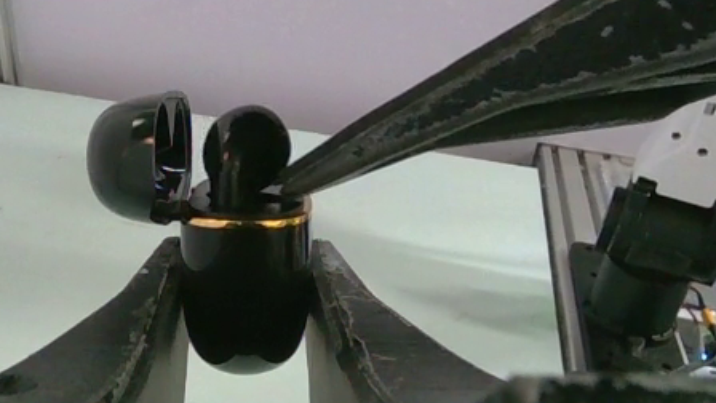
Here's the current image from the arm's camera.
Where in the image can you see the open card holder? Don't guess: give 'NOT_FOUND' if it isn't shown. NOT_FOUND
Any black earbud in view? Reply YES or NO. YES
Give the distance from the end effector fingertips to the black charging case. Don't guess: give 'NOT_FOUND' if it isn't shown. 36 mm
